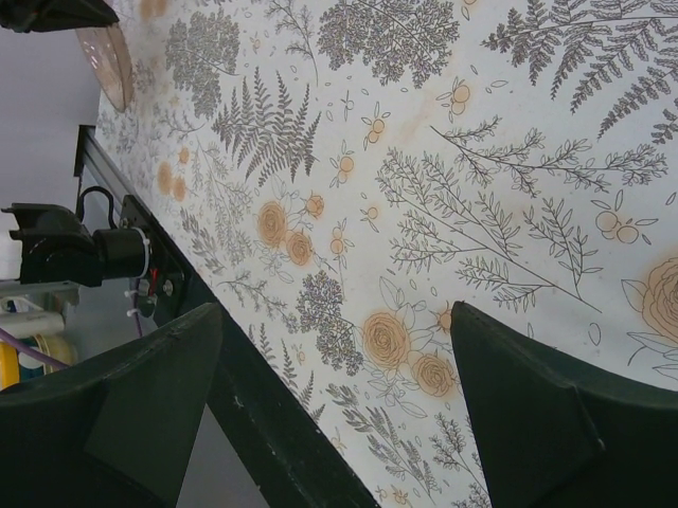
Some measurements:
Q: is the spot at (310, 16) further away than 74 centimeters from cam
Write 1 for yes and 0 for no.
A: 0
Q: Is it the spot at (350, 225) or the spot at (199, 276) that's closer to the camera?
A: The spot at (350, 225) is closest.
Q: Please report the distance between the lens and the spot at (542, 106).
A: Maybe 21.0 centimeters.
Q: Estimate the distance between the camera and the spot at (120, 427).
A: Around 8.1 centimeters.
Q: Depth estimate for the spot at (131, 31), please.
A: I'd say 54.3 centimeters.
Q: Guess how far the spot at (405, 69) is from the lens.
A: Close to 26.3 centimeters.
